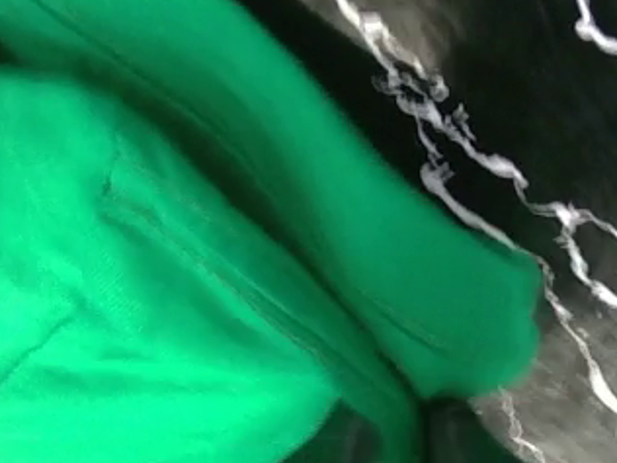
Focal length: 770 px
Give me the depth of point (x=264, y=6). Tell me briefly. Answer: Maybe 11.5 centimeters.
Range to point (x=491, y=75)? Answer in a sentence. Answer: That's 10.9 centimeters.
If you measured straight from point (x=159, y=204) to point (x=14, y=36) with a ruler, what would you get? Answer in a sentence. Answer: That's roughly 3.4 centimeters.
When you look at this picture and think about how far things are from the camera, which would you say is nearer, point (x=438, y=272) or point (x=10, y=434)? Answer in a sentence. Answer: Point (x=438, y=272) sits closer.
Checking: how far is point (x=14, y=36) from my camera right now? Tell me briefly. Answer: Estimated at 12.8 centimeters.
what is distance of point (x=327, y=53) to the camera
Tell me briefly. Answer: About 11.6 centimeters from the camera.
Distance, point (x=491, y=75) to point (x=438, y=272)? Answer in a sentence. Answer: It comes to 3.4 centimeters.
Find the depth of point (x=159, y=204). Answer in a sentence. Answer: It's 13.0 centimeters away.
